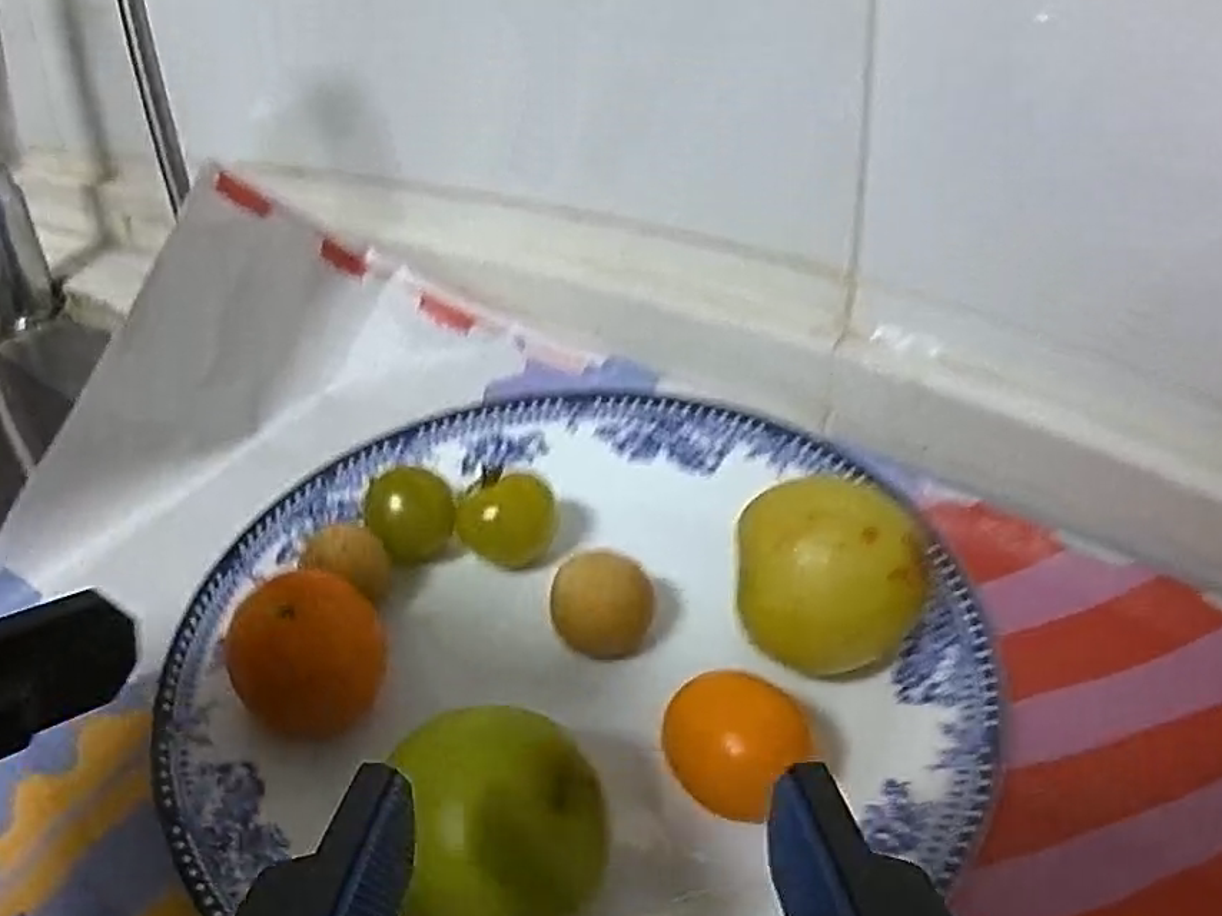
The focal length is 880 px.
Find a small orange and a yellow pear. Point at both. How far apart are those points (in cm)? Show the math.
Small orange: pixel (734, 746), depth ≈ 17.9 cm
Yellow pear: pixel (827, 574), depth ≈ 19.2 cm
Difference across the image ≈ 4.2 cm
Depth difference = 19.2 − 17.9 = 1.3 cm
Distance = √(difference across the image² + depth difference²) = √(4.2² + 1.3²) = 4.4 cm
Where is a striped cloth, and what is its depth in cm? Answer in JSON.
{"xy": [1221, 707], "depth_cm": 19.8}
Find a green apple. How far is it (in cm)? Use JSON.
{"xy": [501, 829], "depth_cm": 14.9}
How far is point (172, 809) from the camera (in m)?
0.19
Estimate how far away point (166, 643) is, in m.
0.25
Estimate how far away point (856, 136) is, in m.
0.23
